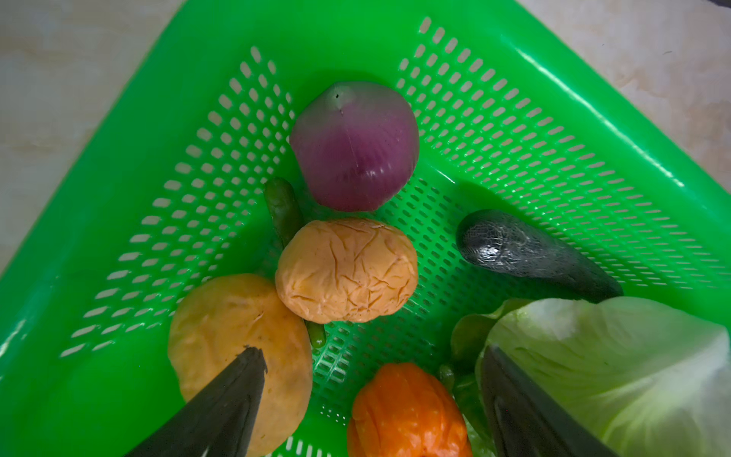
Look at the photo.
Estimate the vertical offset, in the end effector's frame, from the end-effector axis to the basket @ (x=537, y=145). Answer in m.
The up/down offset of the basket @ (x=537, y=145) from the tool axis, in gripper coordinates, is 0.058 m up.
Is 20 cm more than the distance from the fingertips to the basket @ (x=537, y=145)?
Yes.
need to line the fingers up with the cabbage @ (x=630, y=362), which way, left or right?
Going by the photo, right.
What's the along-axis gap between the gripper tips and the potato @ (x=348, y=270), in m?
About 0.044 m along the axis.
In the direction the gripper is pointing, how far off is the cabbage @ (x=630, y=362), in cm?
Close to 3.0 cm.
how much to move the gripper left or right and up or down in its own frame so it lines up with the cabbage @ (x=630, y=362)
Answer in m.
Shift 0.146 m to the right and 0.044 m down.
